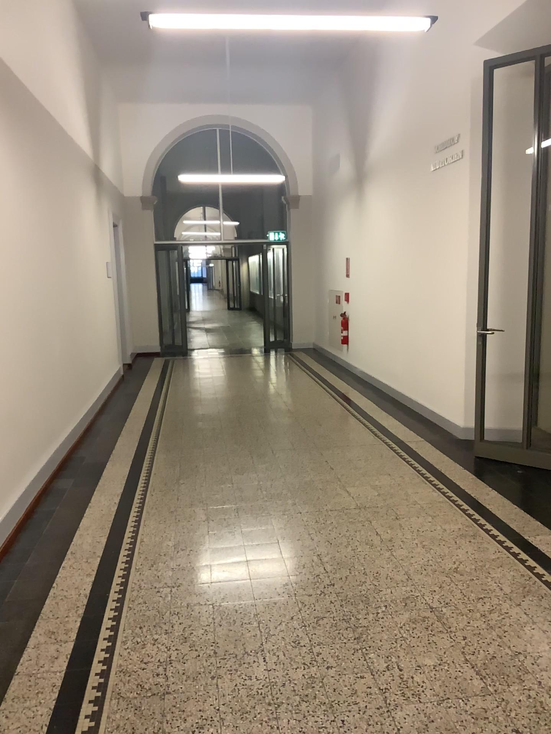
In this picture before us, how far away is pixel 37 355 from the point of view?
14.5 ft

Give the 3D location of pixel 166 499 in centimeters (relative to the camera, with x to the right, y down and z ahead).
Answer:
(-74, 97, 422)

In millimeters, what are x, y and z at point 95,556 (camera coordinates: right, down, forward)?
(-996, 1095, 3396)

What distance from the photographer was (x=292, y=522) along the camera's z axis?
3.82m

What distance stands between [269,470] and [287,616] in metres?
2.04

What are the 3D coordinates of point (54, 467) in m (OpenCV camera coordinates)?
(-1.71, 0.84, 4.76)

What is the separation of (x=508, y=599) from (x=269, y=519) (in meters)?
1.51

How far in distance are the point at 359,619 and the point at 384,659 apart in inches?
11.3

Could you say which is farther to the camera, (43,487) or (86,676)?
(43,487)

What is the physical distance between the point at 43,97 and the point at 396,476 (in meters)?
3.99

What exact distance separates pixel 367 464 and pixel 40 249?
3.02 meters

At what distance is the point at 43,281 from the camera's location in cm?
467

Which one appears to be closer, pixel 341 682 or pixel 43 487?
pixel 341 682

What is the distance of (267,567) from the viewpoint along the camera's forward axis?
323cm

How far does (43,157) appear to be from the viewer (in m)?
4.73

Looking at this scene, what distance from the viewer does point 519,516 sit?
3.75 metres

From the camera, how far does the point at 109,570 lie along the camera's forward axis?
3.24 meters

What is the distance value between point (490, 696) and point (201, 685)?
1.08m

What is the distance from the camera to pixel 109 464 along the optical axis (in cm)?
492

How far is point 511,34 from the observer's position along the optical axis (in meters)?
4.63
